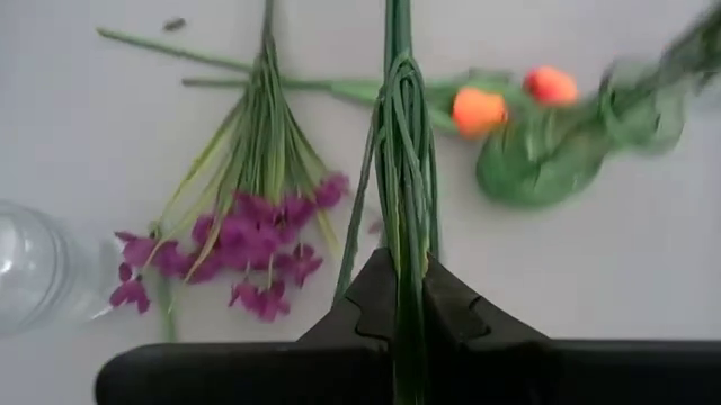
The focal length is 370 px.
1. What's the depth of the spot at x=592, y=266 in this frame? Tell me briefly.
Around 30.8 cm.
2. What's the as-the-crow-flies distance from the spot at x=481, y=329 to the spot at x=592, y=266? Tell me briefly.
I get 30.1 cm.
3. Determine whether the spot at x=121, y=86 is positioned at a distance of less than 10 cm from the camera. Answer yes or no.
no
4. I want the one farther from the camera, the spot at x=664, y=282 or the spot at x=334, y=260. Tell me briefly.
The farther one is the spot at x=664, y=282.
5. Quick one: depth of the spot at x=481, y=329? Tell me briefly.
Around 6.2 cm.
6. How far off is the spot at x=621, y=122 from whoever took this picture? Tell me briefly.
I'd say 18.1 cm.
